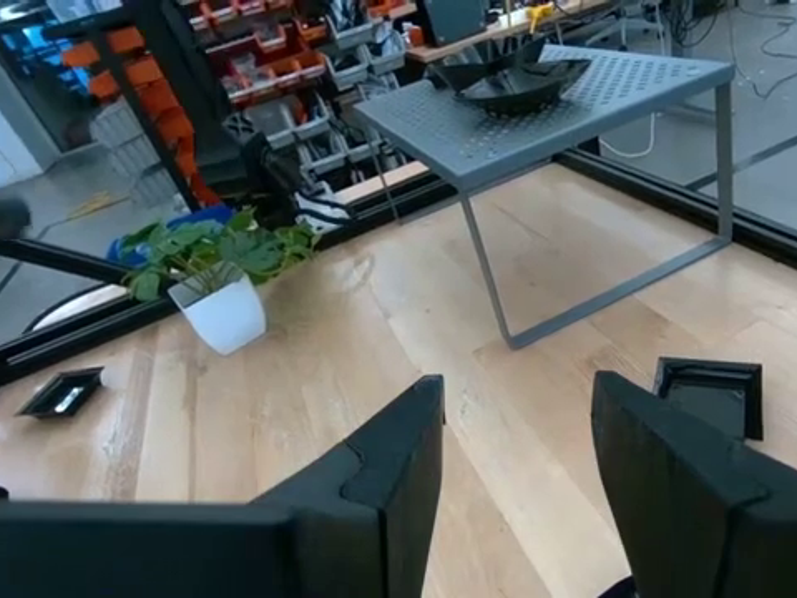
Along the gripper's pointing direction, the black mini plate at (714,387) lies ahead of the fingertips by 0.207 m.
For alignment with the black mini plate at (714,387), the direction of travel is right.
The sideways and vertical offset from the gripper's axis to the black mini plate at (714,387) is 0.152 m right and 0.116 m down.
